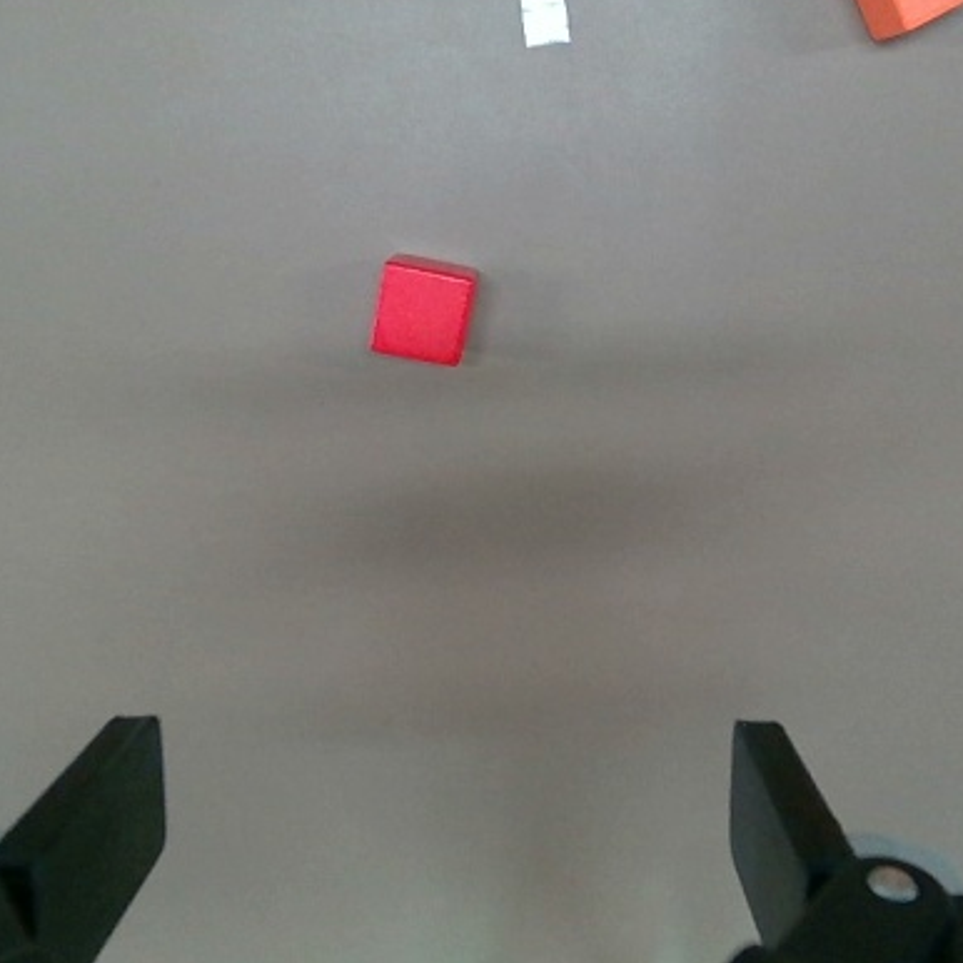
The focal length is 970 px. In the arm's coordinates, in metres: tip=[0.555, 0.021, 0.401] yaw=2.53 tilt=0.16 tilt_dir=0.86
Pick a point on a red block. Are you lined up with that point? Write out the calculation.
Red block: pixel (422, 305)
Where the gripper would land: (504, 314)
Error right in the image ≈ -0.041 m
Error up in the image ≈ 0.014 m
Image right, in the arm's axes = (cos(yaw), sin(yaw)) = (cos(2.53), sin(2.53)) = (-0.819, 0.574)
Image up, in the arm's axes = (-sin(yaw), cos(yaw)) = (-0.574, -0.819)
Move = error right × image right + error up × image up = -0.041 × (-0.819, 0.574) + 0.014 × (-0.574, -0.819) = (0.026, -0.035) m
New position = tip + move = (0.555, 0.021) + (0.026, -0.035) = (0.581, -0.014) m
Length of the move = √(0.026² + (-0.035)²) = 0.044 m
Lined up (within 0.02 m)? 0.044 ≥ 0.02, so no
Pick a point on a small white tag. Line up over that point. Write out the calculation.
Small white tag: pixel (545, 23)
Where the gripper would land: (504, 314)
Error right in the image ≈ 0.025 m
Error up in the image ≈ 0.159 m
Image right, in the arm's axes = (cos(yaw), sin(yaw)) = (cos(2.53), sin(2.53)) = (-0.819, 0.574)
Image up, in the arm's axes = (-sin(yaw), cos(yaw)) = (-0.574, -0.819)
Move = error right × image right + error up × image up = 0.025 × (-0.819, 0.574) + 0.159 × (-0.574, -0.819) = (-0.112, -0.116) m
New position = tip + move = (0.555, 0.021) + (-0.112, -0.116) = (0.443, -0.095) m
Length of the move = √((-0.112)² + (-0.116)²) = 0.161 m
Lined up already (within 0.02 m)? 0.161 ≥ 0.02, so no
